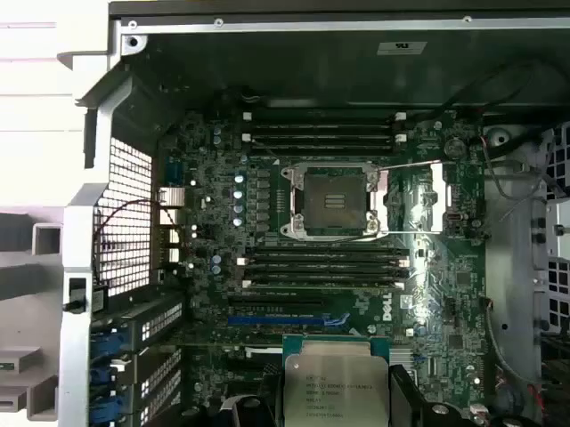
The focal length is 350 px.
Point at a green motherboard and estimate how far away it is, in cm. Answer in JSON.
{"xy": [335, 221], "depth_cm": 33.1}
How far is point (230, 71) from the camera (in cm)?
26.1
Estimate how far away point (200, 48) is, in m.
0.219
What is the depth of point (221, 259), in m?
0.335
